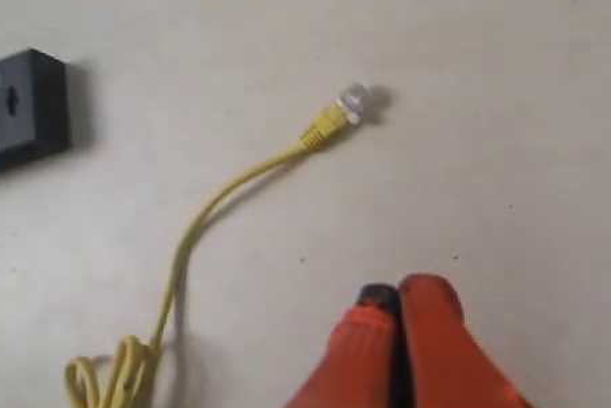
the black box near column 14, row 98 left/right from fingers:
19 cm left
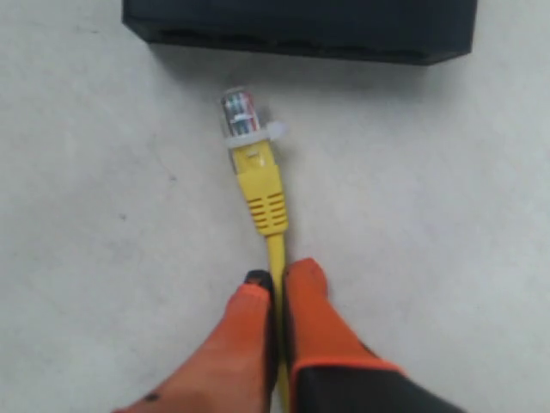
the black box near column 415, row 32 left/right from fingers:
3 cm right
